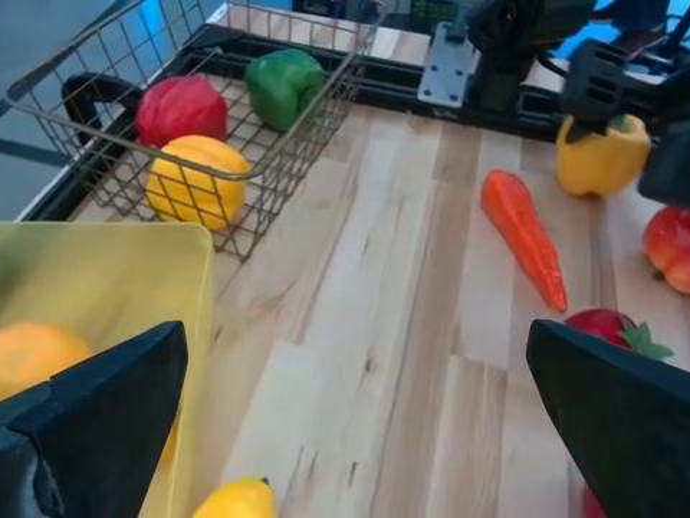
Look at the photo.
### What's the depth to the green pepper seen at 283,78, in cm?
46.5 centimetres.

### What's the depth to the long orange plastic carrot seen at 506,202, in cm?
41.9 centimetres.

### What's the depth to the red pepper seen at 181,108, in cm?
42.9 centimetres.

